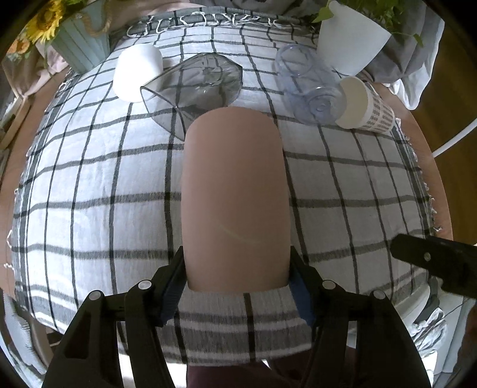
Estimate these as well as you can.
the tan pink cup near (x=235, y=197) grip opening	6 cm
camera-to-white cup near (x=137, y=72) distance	14 cm
